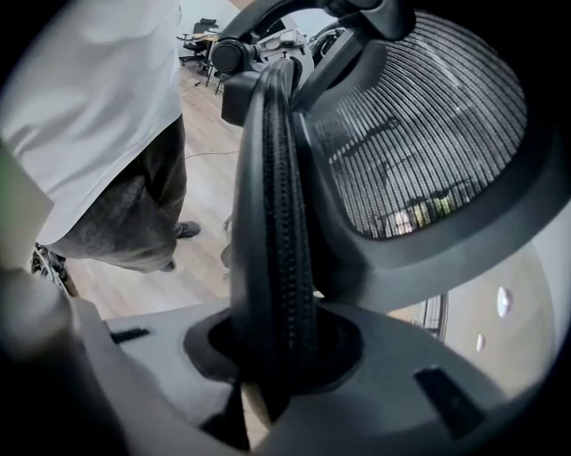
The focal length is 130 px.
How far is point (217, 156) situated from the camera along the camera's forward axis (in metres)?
1.158

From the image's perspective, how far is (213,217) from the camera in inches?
39.52

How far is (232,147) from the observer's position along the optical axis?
4.145ft

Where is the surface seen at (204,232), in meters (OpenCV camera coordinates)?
(-0.559, 0.038, 0.943)

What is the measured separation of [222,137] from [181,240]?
3.745 feet

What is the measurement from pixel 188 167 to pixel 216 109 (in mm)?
1063

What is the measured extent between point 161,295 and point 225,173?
1110 mm

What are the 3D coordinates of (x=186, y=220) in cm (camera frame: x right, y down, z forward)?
(-69.5, -4.9, 90.4)

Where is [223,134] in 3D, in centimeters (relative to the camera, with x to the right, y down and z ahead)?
(-60.9, -101.9, 125.5)

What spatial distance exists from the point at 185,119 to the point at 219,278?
5.610 feet

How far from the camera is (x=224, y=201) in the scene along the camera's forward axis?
3.537 ft

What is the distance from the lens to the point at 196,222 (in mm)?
935

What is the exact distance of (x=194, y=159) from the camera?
1046 mm

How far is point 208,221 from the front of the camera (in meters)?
0.977

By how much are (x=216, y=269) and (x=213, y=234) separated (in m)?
0.262

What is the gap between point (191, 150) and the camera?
41.23 inches

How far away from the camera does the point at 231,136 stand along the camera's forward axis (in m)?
1.298
